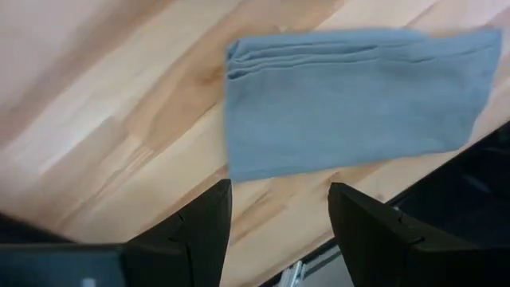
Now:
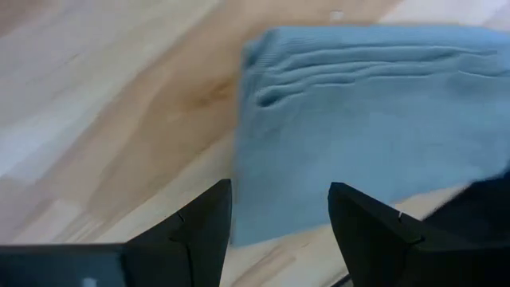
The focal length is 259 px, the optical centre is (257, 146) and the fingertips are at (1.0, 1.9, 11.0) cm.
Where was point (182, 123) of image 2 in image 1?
[195, 93]
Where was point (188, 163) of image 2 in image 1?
[199, 117]
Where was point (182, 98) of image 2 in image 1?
[194, 78]
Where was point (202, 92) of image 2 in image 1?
[206, 74]
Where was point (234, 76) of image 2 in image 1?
[222, 65]
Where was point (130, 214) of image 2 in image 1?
[168, 148]
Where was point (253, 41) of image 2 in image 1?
[230, 45]
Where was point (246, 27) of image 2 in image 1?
[231, 36]
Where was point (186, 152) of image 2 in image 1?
[198, 111]
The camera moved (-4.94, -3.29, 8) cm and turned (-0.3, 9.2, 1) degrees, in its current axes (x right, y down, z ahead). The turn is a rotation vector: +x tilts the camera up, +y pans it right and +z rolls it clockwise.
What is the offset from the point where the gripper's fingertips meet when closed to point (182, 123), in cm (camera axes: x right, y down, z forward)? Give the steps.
Match in image 1: (195, 93)
Lens distortion: small
Without the rotation = (195, 93) rotated by (0.3, -9.2, -1) degrees = (148, 90)
Shift in x = 148 - 182 = -34 px
Pixels from centre = 148 - 257 = -109 px
Depth = (focal length * move right - pixels from centre * move ahead) / shift = (259 * (-4.94) - (-109) * 8) / (-34) = (-1279.46 - (-872)) / (-34) = -407.46 / (-34) = 12.0 cm
Right of the camera = (x - centre x) * depth / focal length = (182 - 257) * 12.0 / 259 = -3.5 cm
Down from the camera = (y - centre y) * depth / focal length = (123 - 146) * 12.0 / 259 = -1.1 cm
Offset = (right, down, depth) - fingertips = (-3.5, -1.1, 12.0) - (1.0, 1.9, 11.0) = (-4.5, -3.0, 1.0) cm
Between the fingers? no
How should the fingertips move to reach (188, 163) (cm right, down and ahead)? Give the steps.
Match in image 1: (199, 117)
Lens distortion: small
Without the rotation = (199, 117) rotated by (0.3, -9.2, -1) degrees = (153, 116)
Shift in y = 116 - 163 = -47 px
Pixels from centre = 116 - 146 = -30 px
Depth = (focal length * move down - pixels from centre * move ahead) / shift = (259 * (-3.29) - (-30) * 8) / (-47) = (-852.11 - (-240)) / (-47) = -612.11 / (-47) = 13.0 cm
Right of the camera = (x - centre x) * depth / focal length = (188 - 257) * 13.0 / 259 = -3.5 cm
Down from the camera = (y - centre y) * depth / focal length = (163 - 146) * 13.0 / 259 = 0.9 cm
Offset = (right, down, depth) - fingertips = (-3.5, 0.9, 13.0) - (1.0, 1.9, 11.0) = (-4.5, -1.0, 2.0) cm
Between the fingers? no
